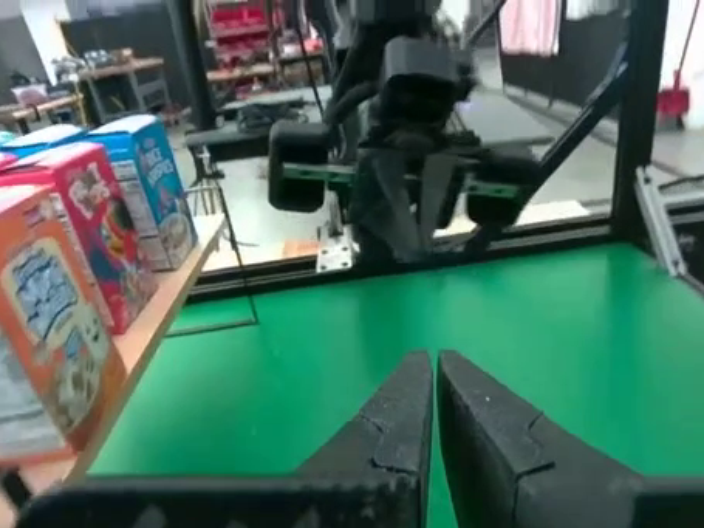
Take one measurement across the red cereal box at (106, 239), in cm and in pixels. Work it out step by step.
Physical size ≈ 13.0 cm
Opposite edges: (33, 155), (153, 292)
Size in the image = sqrt((153 - 33)^2 + (292 - 155)^2) = 182 px
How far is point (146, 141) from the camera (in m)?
0.416
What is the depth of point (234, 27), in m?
5.233
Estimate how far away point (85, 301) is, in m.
0.277
